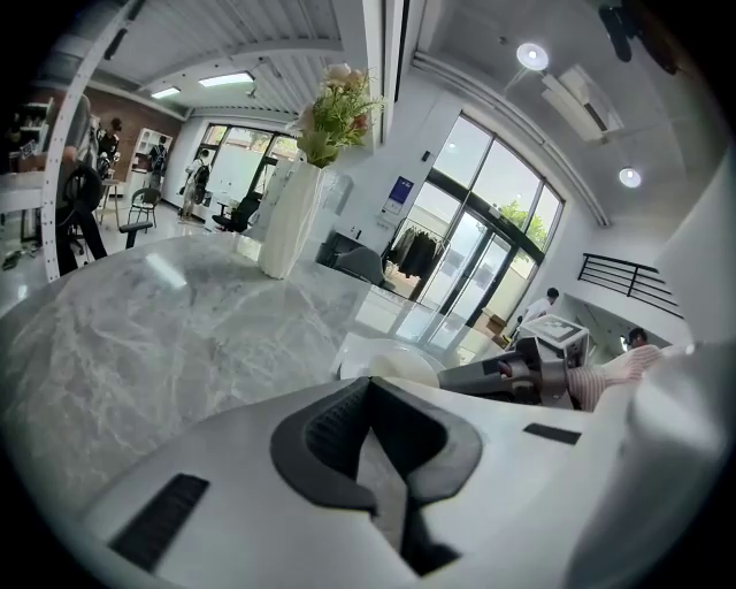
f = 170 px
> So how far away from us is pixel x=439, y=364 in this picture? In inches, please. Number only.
11.9
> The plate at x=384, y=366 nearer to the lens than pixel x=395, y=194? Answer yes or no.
yes
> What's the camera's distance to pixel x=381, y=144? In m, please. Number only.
2.634
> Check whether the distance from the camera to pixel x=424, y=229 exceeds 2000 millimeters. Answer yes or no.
yes
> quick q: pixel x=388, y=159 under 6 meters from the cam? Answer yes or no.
yes
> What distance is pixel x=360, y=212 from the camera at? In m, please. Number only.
3.027
